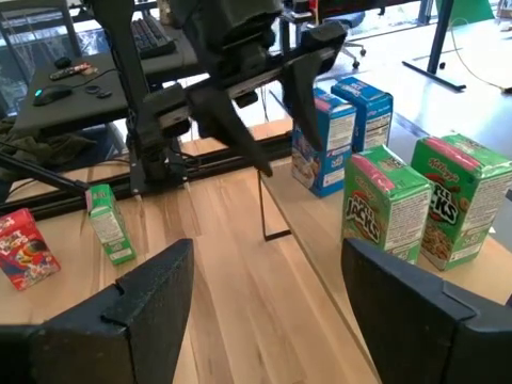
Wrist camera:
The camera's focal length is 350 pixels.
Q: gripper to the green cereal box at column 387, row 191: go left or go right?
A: Right.
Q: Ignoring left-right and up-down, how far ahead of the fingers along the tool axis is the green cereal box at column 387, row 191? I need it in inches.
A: 6 in.
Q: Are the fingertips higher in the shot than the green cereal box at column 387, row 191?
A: No.
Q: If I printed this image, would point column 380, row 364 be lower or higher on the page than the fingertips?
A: Lower.
